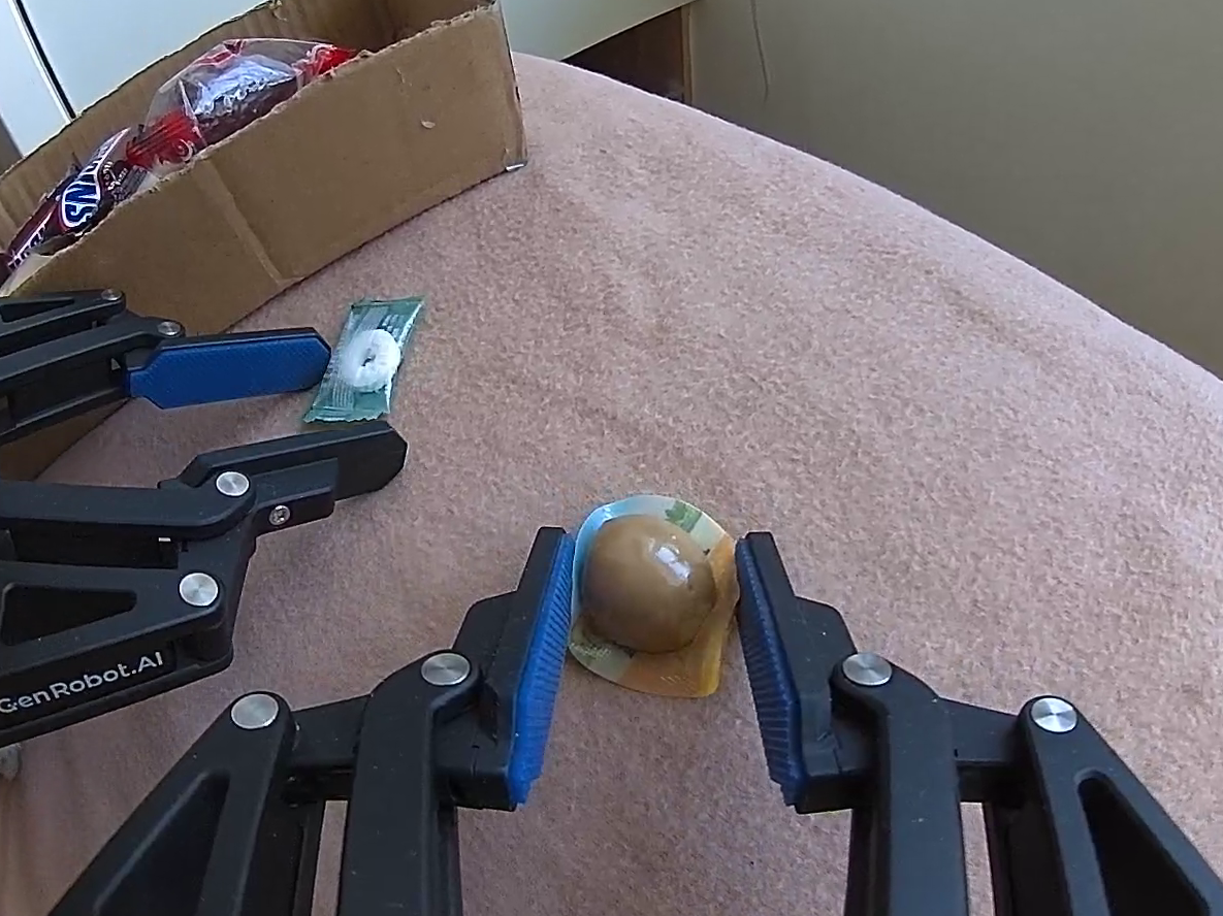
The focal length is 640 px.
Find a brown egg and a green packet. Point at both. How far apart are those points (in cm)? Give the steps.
Brown egg: pixel (645, 586), depth ≈ 11.5 cm
Green packet: pixel (364, 363), depth ≈ 16.2 cm
Offset across the image ≈ 8.8 cm
Depth offset = 16.2 − 11.5 = 4.7 cm
Distance = √(offset across the image² + depth offset²) = √(8.8² + 4.7²) = 10.0 cm
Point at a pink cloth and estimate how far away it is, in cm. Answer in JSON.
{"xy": [1024, 502], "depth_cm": 13.0}
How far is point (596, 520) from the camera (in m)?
0.13
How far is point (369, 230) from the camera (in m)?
0.20
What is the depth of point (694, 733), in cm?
11.0
